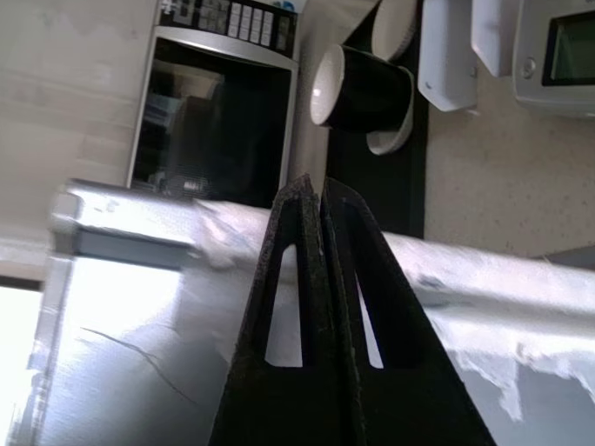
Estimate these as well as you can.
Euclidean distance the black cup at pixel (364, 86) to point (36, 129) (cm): 91
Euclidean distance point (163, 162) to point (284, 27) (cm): 33
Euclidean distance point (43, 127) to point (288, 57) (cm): 60
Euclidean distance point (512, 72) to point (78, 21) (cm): 114
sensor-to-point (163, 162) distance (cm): 87
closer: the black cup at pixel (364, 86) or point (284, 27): black cup at pixel (364, 86)
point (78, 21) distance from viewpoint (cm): 128
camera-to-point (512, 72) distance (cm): 43
